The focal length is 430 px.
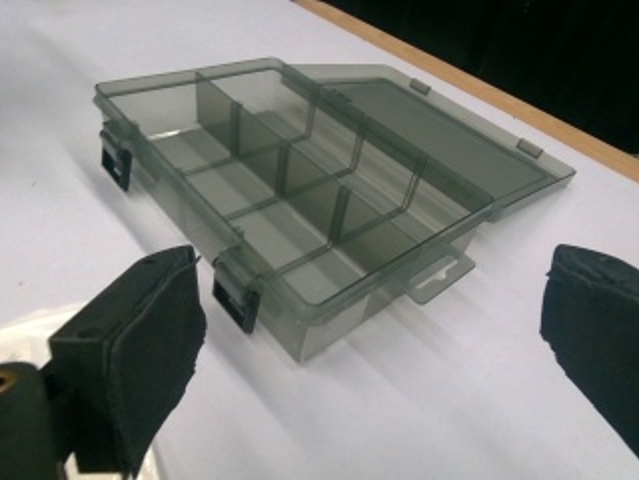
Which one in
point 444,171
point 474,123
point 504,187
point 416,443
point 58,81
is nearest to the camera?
point 416,443

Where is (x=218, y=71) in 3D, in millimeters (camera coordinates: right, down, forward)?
(-68, -114, 295)

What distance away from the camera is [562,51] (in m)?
1.768

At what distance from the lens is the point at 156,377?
7.4cm

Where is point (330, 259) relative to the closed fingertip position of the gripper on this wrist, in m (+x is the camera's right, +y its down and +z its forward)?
(-0.006, 0.002, 0.120)

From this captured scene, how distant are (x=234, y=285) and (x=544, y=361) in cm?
15.0

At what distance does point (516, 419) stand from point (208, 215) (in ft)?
0.516

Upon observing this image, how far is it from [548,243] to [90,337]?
0.897ft

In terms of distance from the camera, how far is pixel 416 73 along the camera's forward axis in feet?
1.462

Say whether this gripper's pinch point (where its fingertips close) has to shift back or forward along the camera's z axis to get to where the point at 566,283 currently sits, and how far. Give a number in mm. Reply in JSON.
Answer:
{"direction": "back", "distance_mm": 30}

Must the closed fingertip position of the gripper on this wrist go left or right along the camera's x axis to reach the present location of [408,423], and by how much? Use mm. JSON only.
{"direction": "right", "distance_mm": 24}

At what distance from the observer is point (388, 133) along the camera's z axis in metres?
0.263

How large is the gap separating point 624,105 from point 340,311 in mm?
2057

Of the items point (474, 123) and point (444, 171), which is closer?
point (444, 171)

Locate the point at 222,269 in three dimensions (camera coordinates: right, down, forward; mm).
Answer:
(-40, 12, 180)

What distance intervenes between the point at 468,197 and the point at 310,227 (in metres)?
0.089

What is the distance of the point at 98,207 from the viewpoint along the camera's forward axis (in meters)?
0.240

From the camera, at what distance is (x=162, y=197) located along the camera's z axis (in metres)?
0.232

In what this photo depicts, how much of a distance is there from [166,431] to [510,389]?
14.4 cm

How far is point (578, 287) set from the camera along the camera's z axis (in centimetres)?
7.9

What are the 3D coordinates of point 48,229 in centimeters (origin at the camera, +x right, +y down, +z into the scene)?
(-13.8, -0.6, 22.3)

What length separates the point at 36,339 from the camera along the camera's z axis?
178mm

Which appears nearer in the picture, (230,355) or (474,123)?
(230,355)

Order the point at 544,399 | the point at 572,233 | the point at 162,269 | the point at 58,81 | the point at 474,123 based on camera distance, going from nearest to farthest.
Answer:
the point at 162,269 < the point at 544,399 < the point at 572,233 < the point at 58,81 < the point at 474,123

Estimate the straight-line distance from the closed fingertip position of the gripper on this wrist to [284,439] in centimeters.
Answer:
8.7

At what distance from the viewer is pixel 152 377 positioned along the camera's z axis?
0.073m
